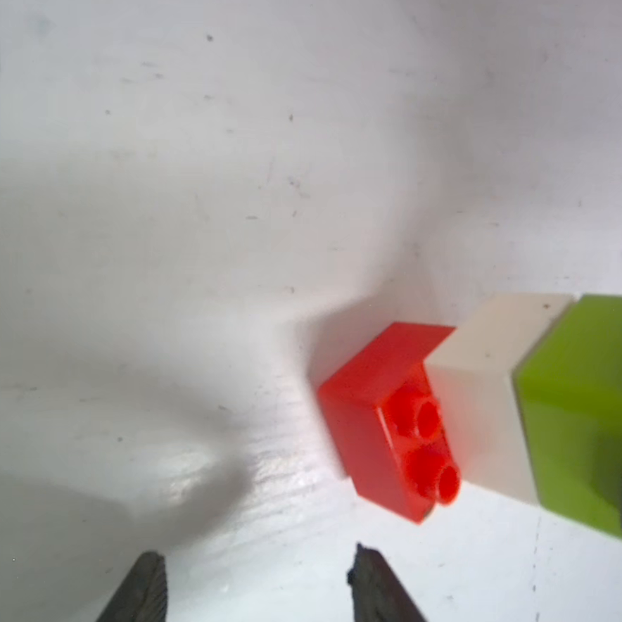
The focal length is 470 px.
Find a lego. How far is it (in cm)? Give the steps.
Location: (376, 400)
Edges: (327, 426), (442, 421)
Size in the image = sqrt((442 - 327)**2 + (426 - 421)**2) = 115 px
Actual size ~ 2.6 cm
Distance = focal length * actual size / size in the image = 470 * 2.6 / 115 = 10.6 cm
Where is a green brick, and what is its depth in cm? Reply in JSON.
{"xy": [578, 391], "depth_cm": 8.3}
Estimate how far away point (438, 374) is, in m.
0.101
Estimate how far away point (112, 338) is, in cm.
9.3
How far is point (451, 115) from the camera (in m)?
0.123
